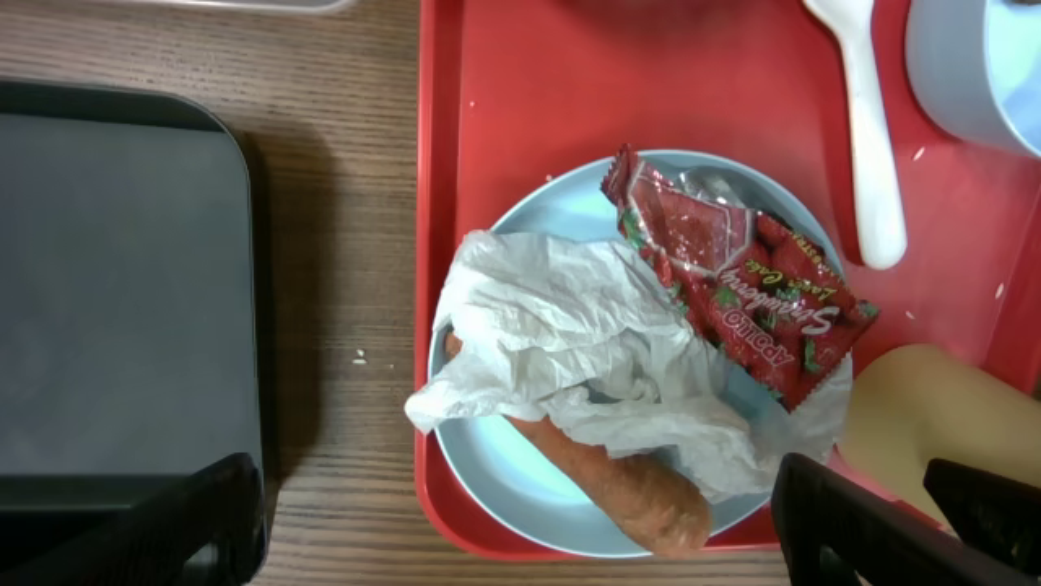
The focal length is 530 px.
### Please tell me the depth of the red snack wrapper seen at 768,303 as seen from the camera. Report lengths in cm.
around 22.1 centimeters

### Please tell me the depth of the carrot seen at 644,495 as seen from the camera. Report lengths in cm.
around 22.1 centimeters

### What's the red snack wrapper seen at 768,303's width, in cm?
around 5.0 centimeters

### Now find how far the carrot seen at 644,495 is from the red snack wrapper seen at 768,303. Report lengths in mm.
around 96 millimeters

